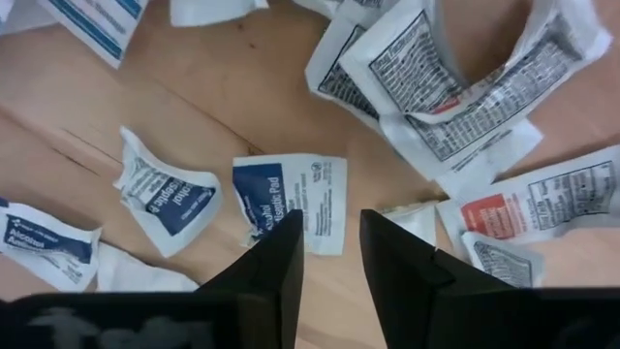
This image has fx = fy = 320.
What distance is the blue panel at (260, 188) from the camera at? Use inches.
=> Estimated at 4.6 inches.
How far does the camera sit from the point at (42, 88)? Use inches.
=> I'd say 4.5 inches.
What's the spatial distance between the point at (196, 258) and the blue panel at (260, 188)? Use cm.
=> Roughly 6.0 centimeters.
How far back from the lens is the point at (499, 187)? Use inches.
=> It's 4.2 inches away.
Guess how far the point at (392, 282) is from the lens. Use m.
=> The depth is 0.078 meters.
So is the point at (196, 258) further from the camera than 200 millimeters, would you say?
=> No.
